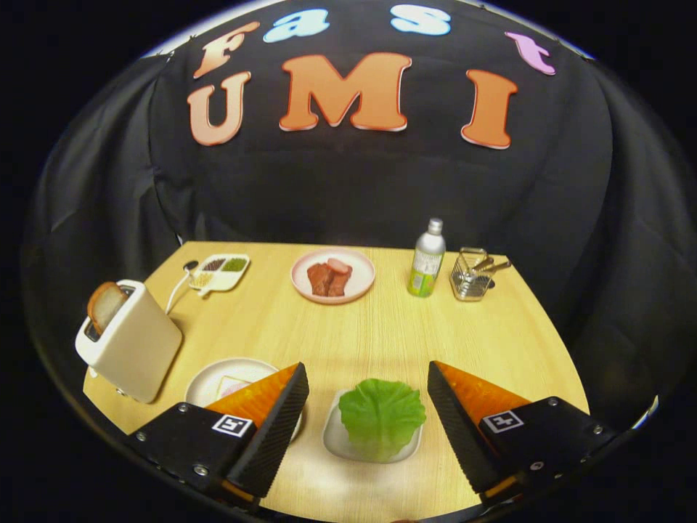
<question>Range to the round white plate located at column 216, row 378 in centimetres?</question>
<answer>About 31.0 cm</answer>
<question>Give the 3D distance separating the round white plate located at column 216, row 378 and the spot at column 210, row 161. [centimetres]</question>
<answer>About 82.3 cm</answer>
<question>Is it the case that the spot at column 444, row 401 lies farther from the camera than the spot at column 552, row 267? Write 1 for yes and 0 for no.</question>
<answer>0</answer>
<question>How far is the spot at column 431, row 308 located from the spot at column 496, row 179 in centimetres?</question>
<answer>About 46.2 cm</answer>
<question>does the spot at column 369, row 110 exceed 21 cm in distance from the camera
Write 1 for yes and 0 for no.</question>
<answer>1</answer>
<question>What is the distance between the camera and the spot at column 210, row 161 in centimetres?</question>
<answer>About 71.5 cm</answer>
